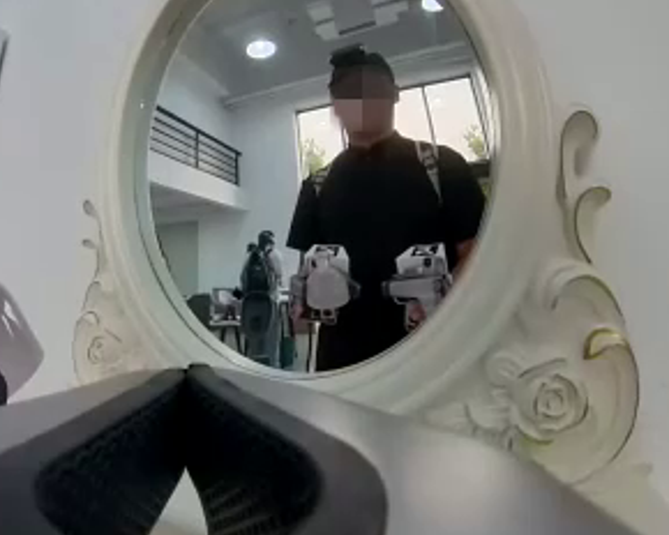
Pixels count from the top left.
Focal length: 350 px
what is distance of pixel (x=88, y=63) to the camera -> 18.3 in.
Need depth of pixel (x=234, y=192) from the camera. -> 15.8 in.
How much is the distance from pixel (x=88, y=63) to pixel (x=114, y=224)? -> 14.5 in.
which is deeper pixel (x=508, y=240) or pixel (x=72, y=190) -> Pixel (x=72, y=190).
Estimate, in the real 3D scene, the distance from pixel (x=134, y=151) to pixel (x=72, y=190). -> 6.9 in.
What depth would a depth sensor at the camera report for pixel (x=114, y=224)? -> 15.8 in.
